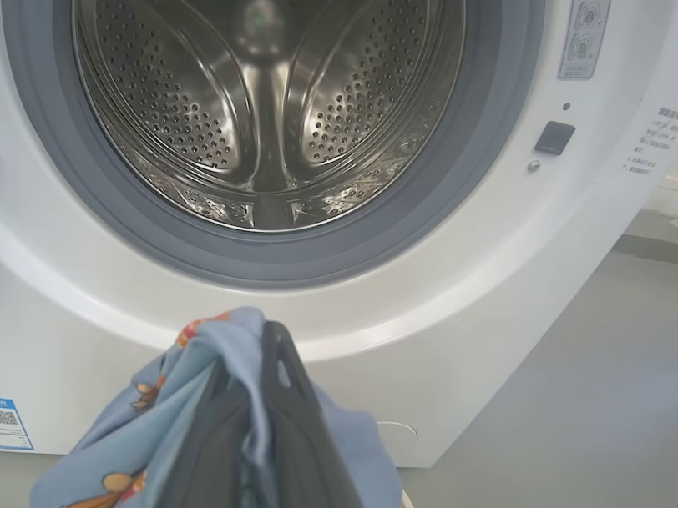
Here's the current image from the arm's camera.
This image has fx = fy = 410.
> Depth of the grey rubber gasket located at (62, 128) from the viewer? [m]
0.24 m.
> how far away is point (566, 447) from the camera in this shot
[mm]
I'd say 700 mm.
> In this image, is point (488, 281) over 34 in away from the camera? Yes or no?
no
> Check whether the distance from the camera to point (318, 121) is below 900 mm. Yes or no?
yes
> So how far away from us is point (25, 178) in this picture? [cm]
Maybe 25 cm.
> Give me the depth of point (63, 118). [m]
Roughly 0.23 m.
